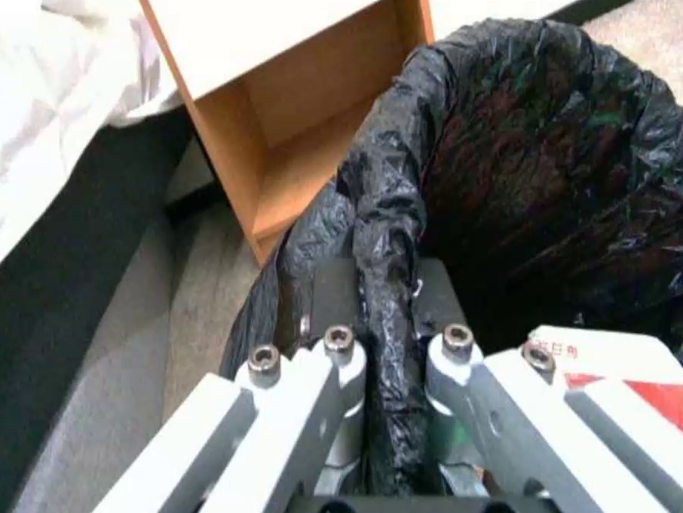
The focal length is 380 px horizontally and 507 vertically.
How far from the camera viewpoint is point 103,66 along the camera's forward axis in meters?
0.417

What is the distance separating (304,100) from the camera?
0.915m

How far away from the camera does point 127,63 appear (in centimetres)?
44.6

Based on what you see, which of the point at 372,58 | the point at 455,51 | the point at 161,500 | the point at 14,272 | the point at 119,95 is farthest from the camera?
the point at 372,58

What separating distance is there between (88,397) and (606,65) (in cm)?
51.0

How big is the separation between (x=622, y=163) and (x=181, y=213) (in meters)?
1.023

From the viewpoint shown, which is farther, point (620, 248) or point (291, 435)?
point (620, 248)

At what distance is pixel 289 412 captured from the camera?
0.239ft

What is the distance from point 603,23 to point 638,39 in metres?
0.114

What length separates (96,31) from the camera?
0.406 metres

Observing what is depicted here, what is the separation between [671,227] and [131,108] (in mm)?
615

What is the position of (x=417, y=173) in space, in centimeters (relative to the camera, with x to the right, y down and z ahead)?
(2.6, -2.1, 12.6)

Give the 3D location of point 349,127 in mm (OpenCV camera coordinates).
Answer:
(18, -220, 850)

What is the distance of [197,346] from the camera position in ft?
2.194

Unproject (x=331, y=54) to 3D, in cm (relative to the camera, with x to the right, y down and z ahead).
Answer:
(-2.2, -35.7, 87.3)

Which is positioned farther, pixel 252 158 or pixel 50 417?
pixel 252 158

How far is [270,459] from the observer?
0.064 m

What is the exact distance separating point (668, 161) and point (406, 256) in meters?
0.160

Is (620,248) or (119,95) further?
(119,95)

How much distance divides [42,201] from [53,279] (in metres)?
0.077

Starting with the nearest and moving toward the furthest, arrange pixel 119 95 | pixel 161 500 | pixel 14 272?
pixel 161 500, pixel 14 272, pixel 119 95

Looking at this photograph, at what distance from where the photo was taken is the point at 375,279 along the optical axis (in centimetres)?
10.4

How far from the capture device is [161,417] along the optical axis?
0.575 meters
